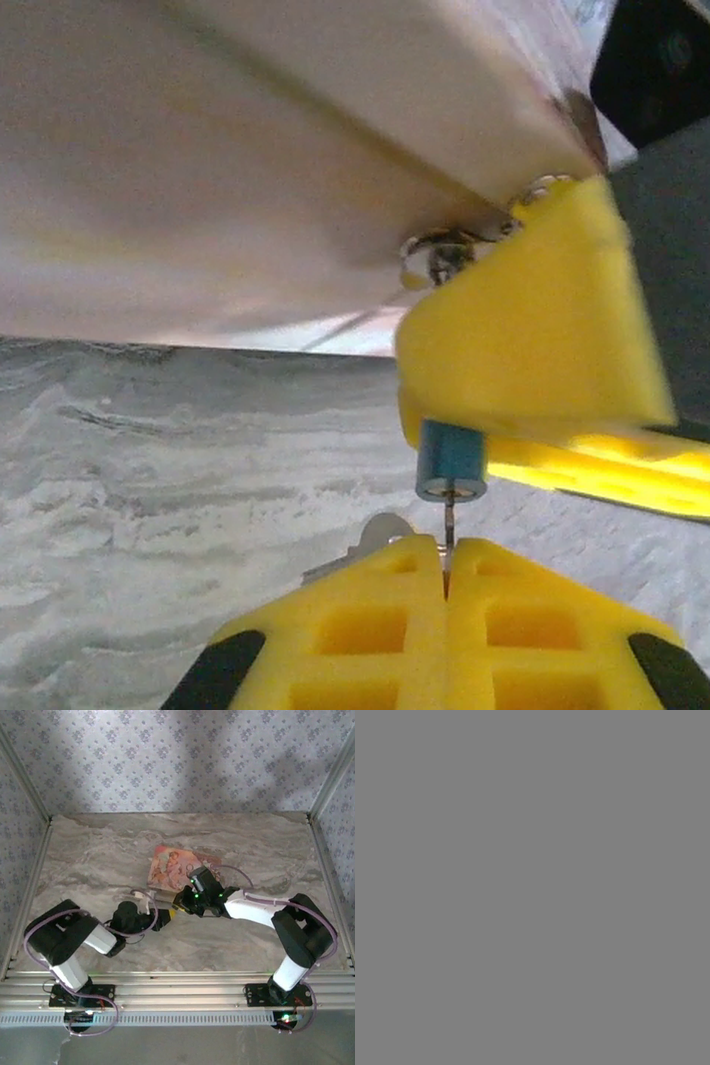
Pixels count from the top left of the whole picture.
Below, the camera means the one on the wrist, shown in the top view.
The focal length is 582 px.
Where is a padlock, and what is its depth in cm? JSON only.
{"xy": [448, 460], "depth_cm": 8.7}
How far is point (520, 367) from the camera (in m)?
0.072
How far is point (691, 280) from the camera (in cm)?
6.3
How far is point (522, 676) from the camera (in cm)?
5.8
